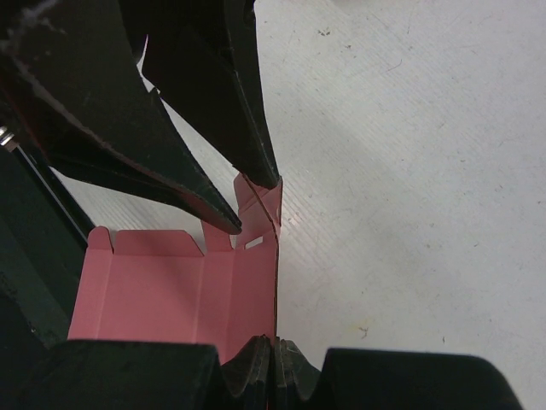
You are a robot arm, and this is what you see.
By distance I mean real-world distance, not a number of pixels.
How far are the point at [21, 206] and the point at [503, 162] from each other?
Around 37.3 cm, point to point.
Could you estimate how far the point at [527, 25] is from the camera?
Estimated at 26.8 cm.
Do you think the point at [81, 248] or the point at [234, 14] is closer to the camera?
It's the point at [234, 14].
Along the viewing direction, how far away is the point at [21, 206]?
24.8 cm, roughly.
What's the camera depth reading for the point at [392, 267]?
25.8 cm.
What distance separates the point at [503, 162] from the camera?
Looks like 26.3 cm.
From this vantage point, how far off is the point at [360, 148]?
Somewhere near 26.2 cm.
